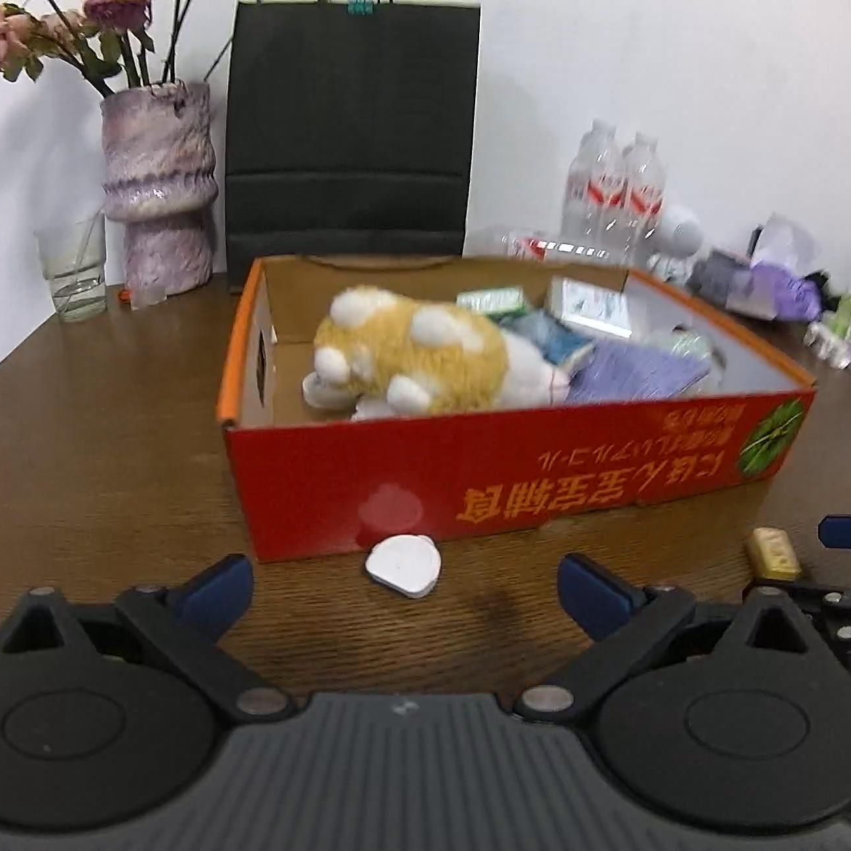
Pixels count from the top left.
Query: If you packed items into a bag while scanning the picture left to right, would the vase go in after the plush toy?
Result: No.
Query: If a box is put right beside the plush toy on its right-hand side in the picture, is it horizontally closer to the vase than the plush toy is?
Result: No.
